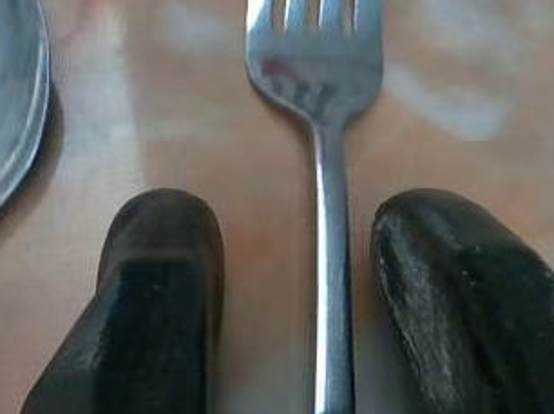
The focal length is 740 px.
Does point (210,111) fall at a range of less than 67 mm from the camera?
No.

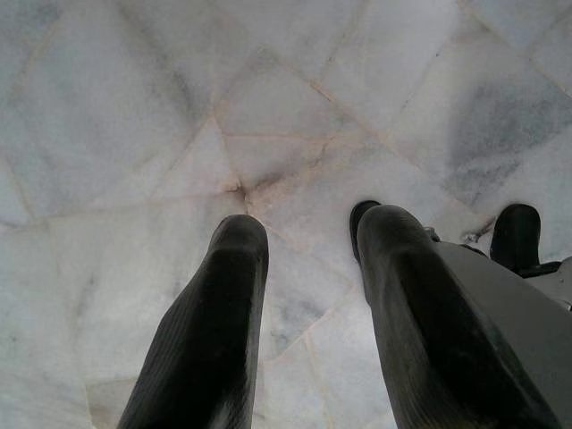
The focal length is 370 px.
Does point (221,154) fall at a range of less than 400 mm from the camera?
No.

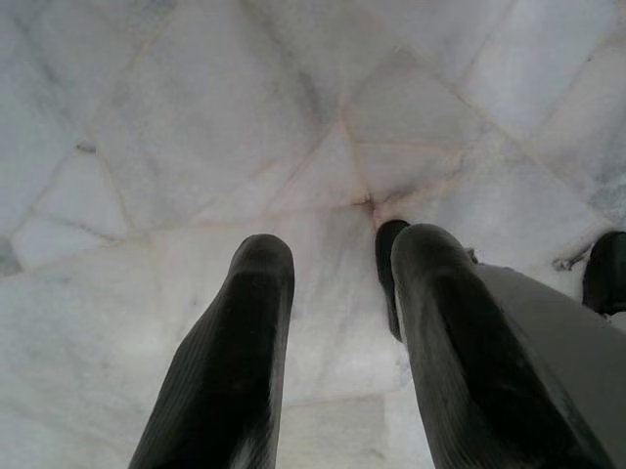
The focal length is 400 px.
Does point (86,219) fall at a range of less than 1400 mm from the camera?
Yes.

